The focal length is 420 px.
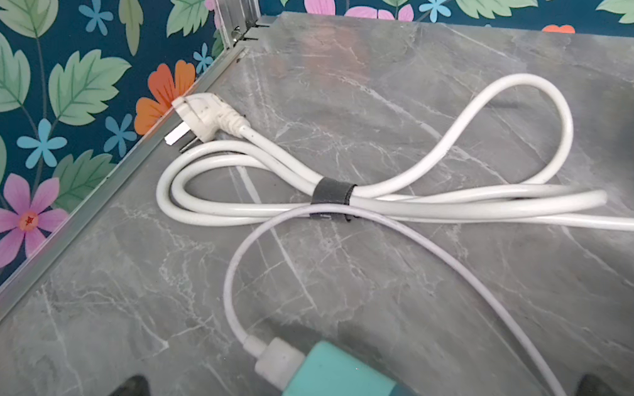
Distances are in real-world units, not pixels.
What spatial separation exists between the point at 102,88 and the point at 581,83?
385mm

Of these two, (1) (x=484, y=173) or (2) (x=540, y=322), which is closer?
(2) (x=540, y=322)

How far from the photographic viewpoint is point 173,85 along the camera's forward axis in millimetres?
430

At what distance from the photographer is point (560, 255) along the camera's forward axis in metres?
0.21

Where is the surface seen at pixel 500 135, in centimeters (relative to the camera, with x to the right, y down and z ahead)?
(12.7, -4.0, 27.4)

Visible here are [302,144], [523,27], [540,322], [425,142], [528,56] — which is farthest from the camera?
[523,27]

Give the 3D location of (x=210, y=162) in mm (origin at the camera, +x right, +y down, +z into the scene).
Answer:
(-67, -23, 284)

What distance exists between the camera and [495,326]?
0.629 feet

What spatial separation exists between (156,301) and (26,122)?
6.73 inches

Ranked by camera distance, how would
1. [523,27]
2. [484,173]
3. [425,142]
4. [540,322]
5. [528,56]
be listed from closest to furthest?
[540,322]
[484,173]
[425,142]
[528,56]
[523,27]

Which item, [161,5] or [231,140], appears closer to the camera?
[231,140]

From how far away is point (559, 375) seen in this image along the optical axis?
0.569 ft

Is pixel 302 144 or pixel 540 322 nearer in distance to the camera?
pixel 540 322

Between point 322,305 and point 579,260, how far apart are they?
0.13 meters

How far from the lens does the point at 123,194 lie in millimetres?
293

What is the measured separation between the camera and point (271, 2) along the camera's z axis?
1.601ft

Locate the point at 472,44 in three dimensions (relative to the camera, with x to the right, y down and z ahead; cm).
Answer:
(14.5, -13.3, 36.4)

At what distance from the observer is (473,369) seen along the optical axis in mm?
181

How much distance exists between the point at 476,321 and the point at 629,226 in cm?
10.0

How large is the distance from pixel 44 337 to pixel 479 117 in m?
0.28

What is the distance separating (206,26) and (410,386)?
15.83 inches

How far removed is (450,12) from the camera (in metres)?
0.42

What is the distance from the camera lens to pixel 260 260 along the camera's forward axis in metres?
0.24
